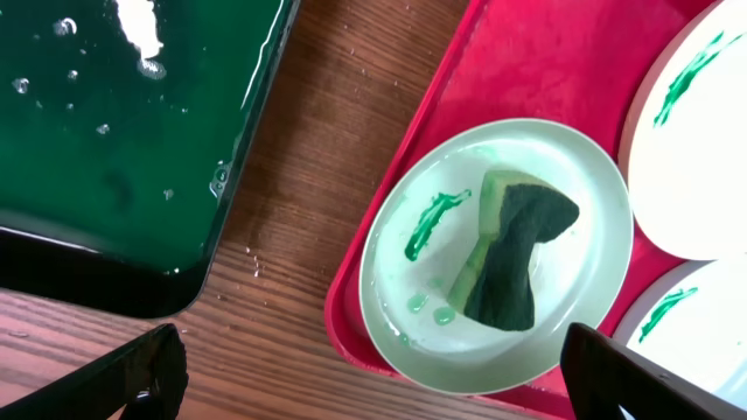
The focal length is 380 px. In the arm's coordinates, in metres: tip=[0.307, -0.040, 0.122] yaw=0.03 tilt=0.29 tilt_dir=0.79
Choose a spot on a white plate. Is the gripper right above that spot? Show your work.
White plate: at (465, 357)
Going straight down, the gripper lands at: (326, 210)
Offset right in the image ≈ 0.096 m
Offset up in the image ≈ -0.112 m
Image right, in the arm's axes = (cos(yaw), sin(yaw)) = (cos(0.03), sin(0.03)) = (1.000, 0.030)
Image up, in the arm's axes = (-sin(yaw), cos(yaw)) = (-0.030, 1.000)
Move = offset right × image right + offset up × image up = 0.096 × (1.000, 0.030) + (-0.112) × (-0.030, 1.000) = (0.099, -0.109) m
New position = tip + move = (0.307, -0.040) + (0.099, -0.109) = (0.406, -0.149) m
Length of the move = √(0.099² + (-0.109)²) = 0.147 m
Lined up (within 0.02 m)? 0.147 ≥ 0.02, so no
